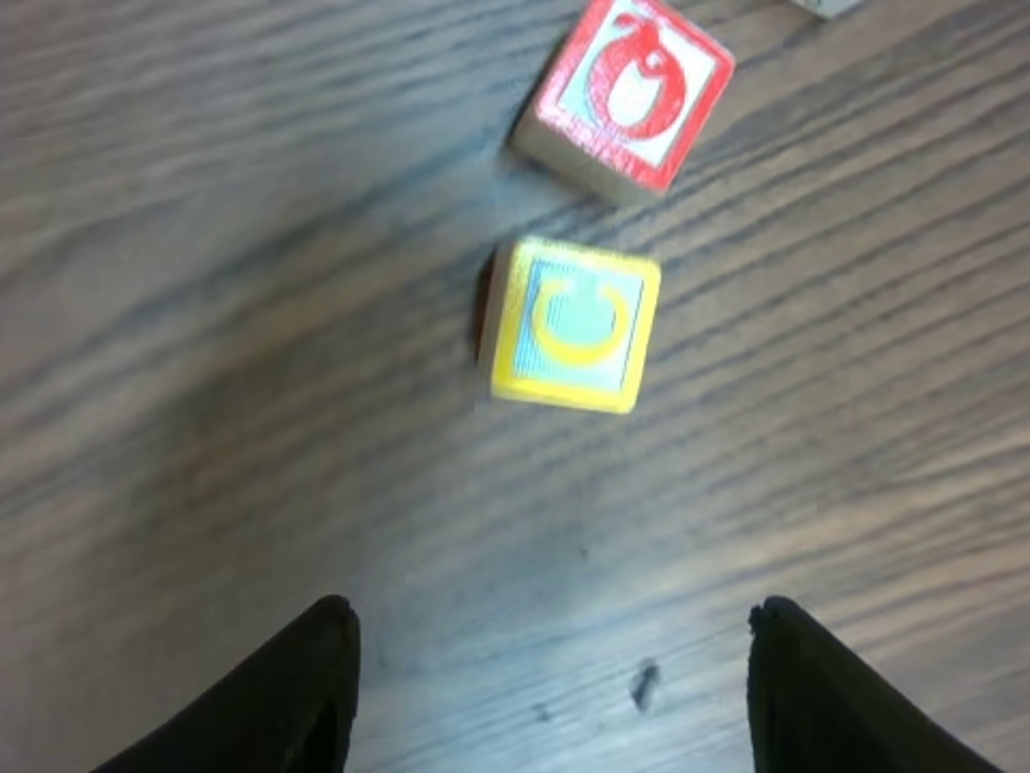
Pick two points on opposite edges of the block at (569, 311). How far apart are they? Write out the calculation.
True span ≈ 3.1 cm
Endpoints: (554, 404), (581, 245)
Apparent span = sqrt((581 - 554)^2 + (404 - 245)^2) = 161 px
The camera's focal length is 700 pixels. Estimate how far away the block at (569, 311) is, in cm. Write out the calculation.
Distance = focal length * true span / apparent span = 700 * 3.1 / 161 = 13.5 cm
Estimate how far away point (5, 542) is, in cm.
15.3
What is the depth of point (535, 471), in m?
0.170
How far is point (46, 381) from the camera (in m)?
0.149
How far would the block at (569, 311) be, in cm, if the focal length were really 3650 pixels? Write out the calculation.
Distance = focal length * true span / apparent span = 3650 * 3.1 / 161 = 70.3 cm
